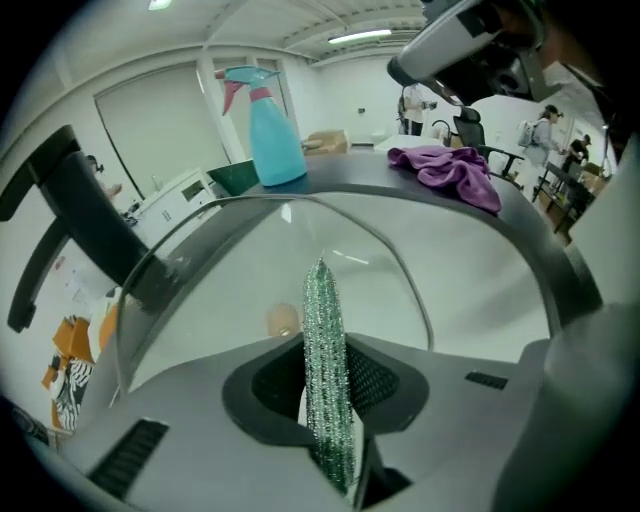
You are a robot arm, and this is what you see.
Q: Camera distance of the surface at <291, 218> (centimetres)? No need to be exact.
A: ~19 centimetres
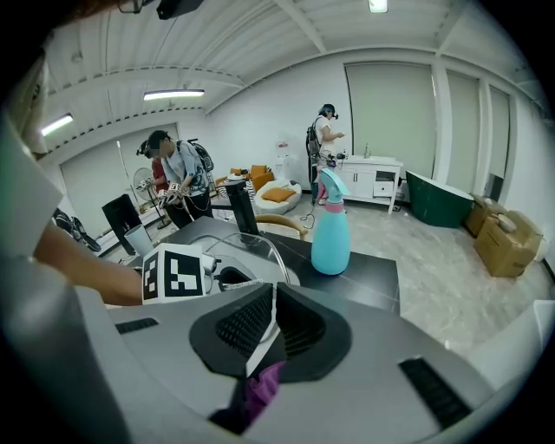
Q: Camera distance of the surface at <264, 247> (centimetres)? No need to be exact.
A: ~36 centimetres
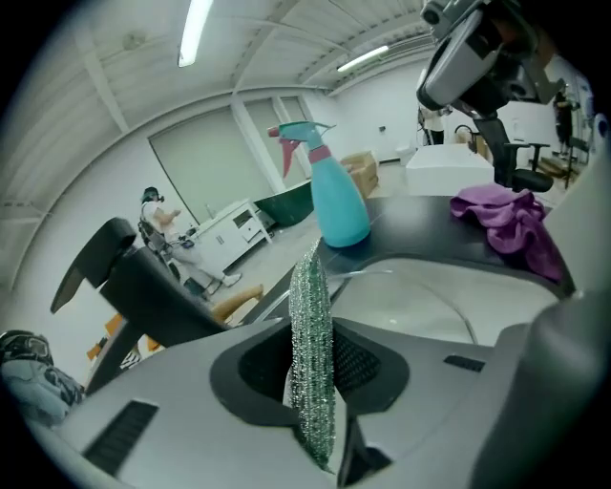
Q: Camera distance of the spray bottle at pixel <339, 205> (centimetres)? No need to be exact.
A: ~19 centimetres
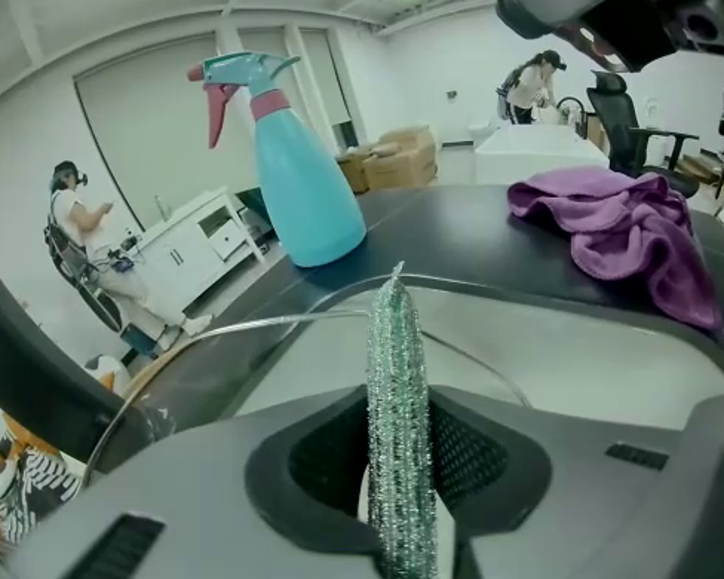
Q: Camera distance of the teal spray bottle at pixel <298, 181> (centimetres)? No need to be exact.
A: ~16 centimetres
